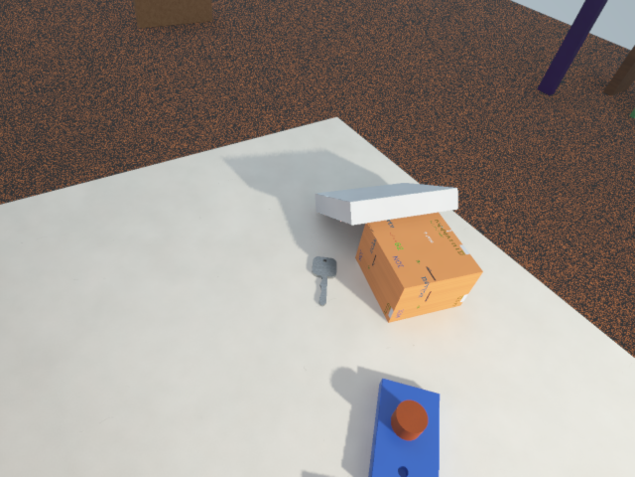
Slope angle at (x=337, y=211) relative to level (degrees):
90
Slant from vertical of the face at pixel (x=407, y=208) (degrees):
35
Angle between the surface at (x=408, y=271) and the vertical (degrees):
90
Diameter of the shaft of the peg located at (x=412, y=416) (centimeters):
2.2
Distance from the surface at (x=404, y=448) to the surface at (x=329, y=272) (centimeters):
15.9
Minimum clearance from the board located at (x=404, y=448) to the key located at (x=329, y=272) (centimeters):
7.9
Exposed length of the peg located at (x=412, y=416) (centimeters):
1.5
